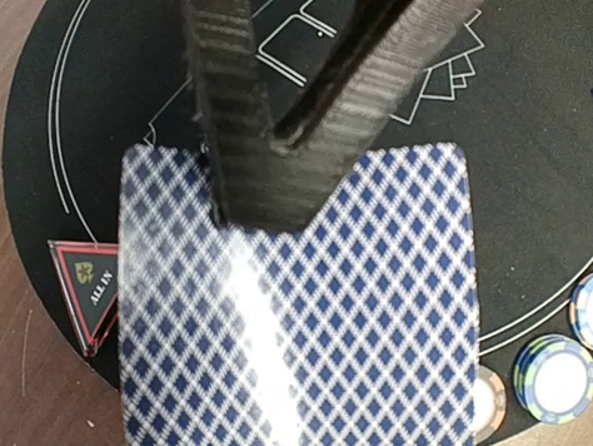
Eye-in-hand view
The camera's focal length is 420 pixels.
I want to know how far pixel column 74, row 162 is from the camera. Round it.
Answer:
23 cm or so.
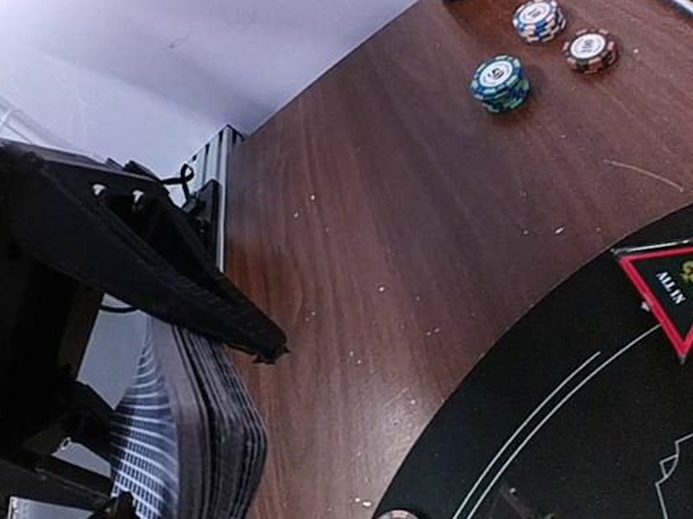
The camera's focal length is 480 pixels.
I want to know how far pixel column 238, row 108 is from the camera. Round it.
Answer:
64 cm or so.
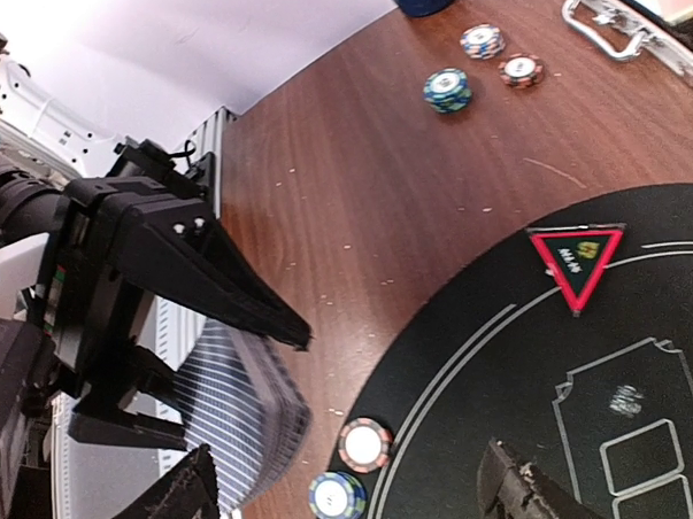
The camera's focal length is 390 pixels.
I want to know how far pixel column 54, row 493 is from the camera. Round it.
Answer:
50 cm or so.
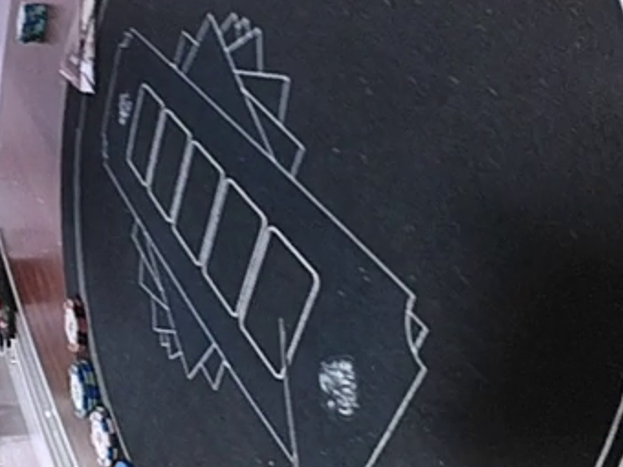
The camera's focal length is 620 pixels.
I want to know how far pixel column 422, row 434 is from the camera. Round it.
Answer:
16 cm or so.
